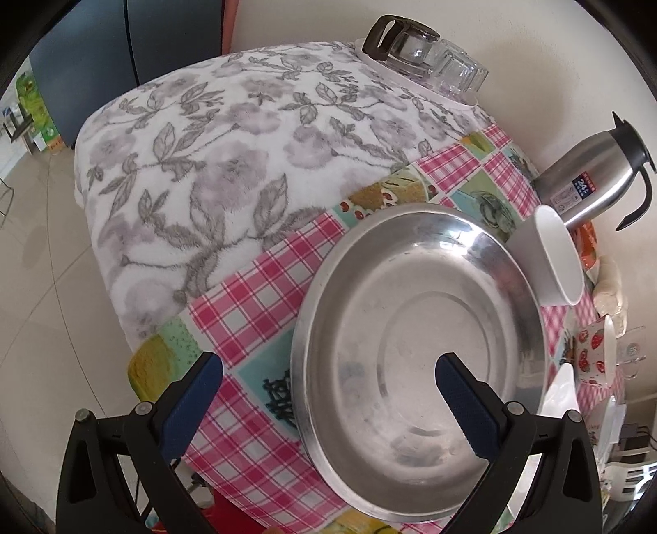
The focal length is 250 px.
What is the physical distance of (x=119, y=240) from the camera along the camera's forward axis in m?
0.143

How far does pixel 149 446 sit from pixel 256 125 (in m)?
0.258

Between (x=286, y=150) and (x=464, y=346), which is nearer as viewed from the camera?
(x=464, y=346)

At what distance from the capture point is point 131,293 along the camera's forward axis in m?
0.136

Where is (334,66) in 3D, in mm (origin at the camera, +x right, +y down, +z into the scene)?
(12, -338, 287)

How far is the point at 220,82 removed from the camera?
224mm

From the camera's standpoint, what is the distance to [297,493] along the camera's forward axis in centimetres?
12.0

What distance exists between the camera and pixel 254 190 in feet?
0.598

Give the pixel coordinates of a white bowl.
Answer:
(550,259)

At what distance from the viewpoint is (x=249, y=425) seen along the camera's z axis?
12.9cm

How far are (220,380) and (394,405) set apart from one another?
0.115m

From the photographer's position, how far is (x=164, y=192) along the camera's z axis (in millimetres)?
164

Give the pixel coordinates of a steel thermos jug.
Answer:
(596,176)

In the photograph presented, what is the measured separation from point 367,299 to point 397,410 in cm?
8.2

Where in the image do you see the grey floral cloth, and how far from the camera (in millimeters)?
(229, 172), 183 millimeters

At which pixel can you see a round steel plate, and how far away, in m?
(414, 321), 0.178 m

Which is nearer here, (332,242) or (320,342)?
(320,342)

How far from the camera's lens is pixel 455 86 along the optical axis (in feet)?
1.013

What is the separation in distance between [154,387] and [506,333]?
0.292 metres

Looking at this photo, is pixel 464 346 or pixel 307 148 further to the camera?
pixel 307 148

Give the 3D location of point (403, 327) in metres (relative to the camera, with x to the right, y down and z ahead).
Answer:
(0.054, 0.033, 0.174)
